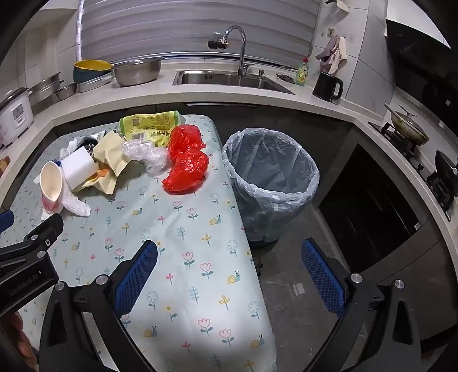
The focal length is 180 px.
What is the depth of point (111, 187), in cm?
28.1
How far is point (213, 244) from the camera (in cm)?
25.4
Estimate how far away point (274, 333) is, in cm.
70.3
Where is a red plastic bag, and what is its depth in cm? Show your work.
Location: (186, 174)
Endpoints: (175, 191), (200, 150)
Span in pixels = √((200 - 175)² + (191 - 150)²) = 48 px
Real span ≈ 8.6 cm
Depth = focal length · real span / span in pixels = 180 · 8.6 / 48 = 32.2 cm
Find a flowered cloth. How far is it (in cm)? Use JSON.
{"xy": [199, 313], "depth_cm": 18.4}
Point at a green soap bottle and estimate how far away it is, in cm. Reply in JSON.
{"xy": [302, 70], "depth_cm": 90.9}
